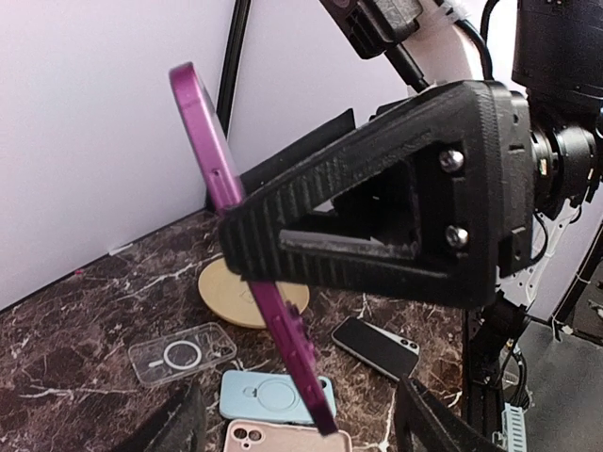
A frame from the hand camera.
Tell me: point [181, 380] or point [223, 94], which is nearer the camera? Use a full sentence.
Looking at point [181, 380] and point [223, 94], what sits nearer the lens is point [181, 380].
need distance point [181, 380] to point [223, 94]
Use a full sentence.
The vector from point [181, 380] to point [223, 94] has a length of 69.9 centimetres.
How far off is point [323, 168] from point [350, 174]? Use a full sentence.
From point [350, 174] to point [323, 168] it is 0.7 centimetres.
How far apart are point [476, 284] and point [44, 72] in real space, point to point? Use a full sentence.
The segment joining point [476, 284] and point [44, 72] has a length of 58.4 centimetres.
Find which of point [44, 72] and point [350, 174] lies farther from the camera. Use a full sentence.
Checking point [44, 72] against point [350, 174], the farther from the camera turns out to be point [44, 72].
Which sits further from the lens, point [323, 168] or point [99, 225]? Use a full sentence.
Between point [99, 225] and point [323, 168], the greater distance from the camera belongs to point [99, 225].
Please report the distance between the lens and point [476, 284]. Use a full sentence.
The distance between the lens and point [476, 284] is 8.4 centimetres.
